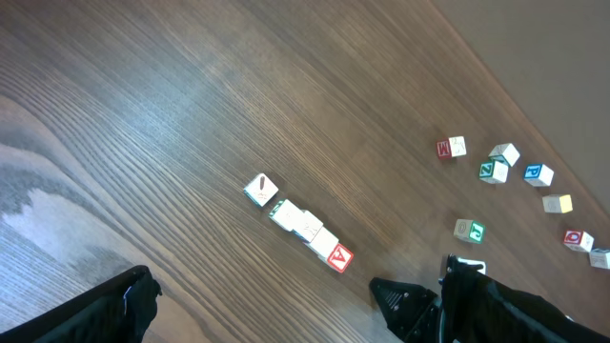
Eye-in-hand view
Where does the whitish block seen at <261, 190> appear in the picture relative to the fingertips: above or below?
Above.
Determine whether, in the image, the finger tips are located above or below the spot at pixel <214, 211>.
Below.
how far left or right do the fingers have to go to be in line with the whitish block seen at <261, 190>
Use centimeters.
Left: 5.4 centimeters.
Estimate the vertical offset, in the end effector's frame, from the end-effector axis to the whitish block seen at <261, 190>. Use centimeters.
Down: 11.5 centimeters.
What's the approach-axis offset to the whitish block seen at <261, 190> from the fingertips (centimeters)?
26.2 centimeters.
